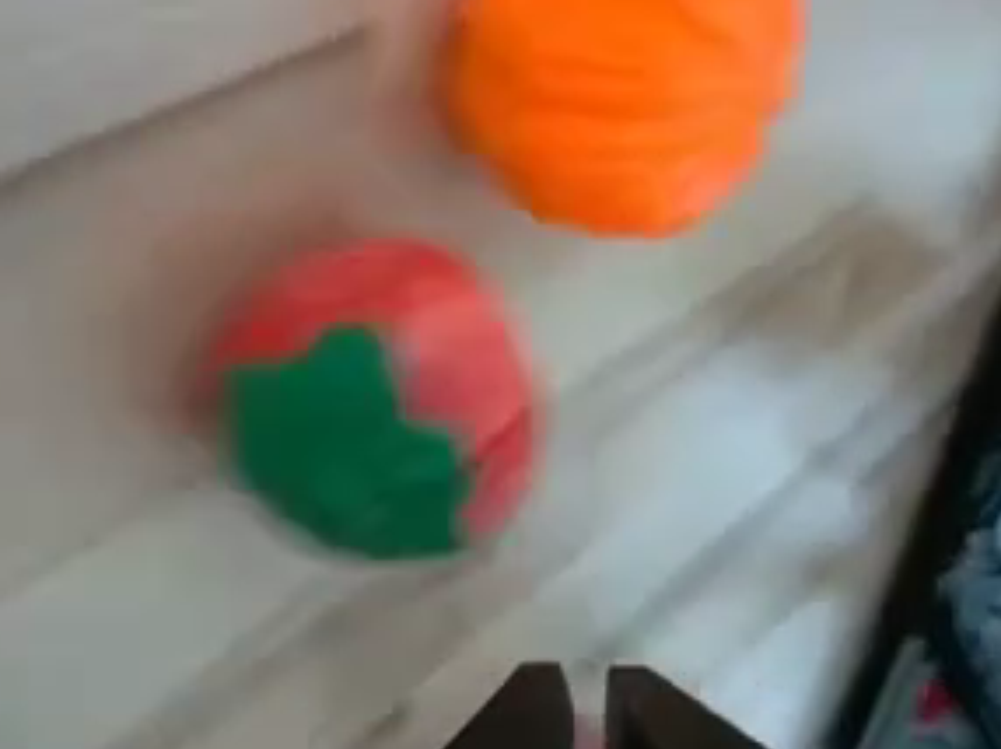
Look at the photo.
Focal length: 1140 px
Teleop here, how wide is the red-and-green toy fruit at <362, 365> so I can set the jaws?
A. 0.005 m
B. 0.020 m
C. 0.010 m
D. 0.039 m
D
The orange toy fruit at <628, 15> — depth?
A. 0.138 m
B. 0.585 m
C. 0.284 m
A
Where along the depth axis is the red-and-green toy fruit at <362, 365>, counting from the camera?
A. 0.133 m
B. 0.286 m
A
